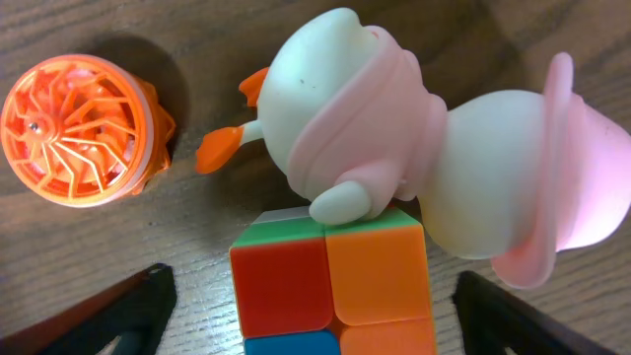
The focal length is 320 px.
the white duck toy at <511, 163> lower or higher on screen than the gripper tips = higher
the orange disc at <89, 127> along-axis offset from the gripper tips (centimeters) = 3
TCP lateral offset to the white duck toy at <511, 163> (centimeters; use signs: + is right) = 5
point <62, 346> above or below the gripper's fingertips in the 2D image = below
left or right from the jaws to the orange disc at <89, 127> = left
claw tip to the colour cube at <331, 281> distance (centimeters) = 2
